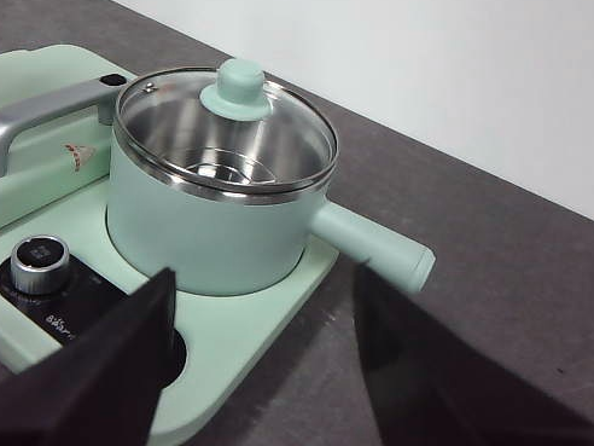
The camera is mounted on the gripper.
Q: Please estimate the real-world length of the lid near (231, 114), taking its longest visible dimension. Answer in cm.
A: about 15.2 cm
